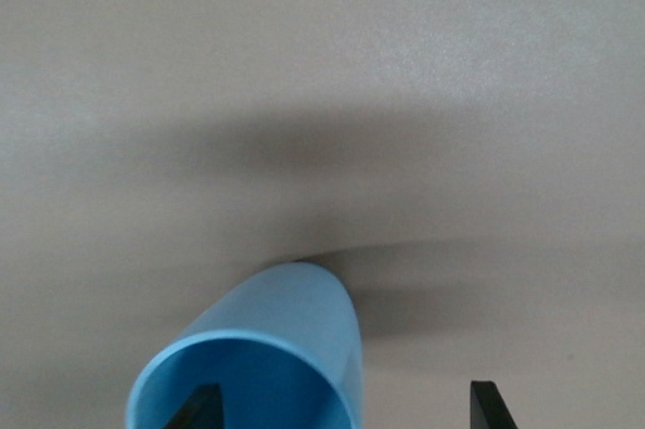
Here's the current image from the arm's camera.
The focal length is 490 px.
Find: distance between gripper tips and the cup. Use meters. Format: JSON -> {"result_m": 0.032}
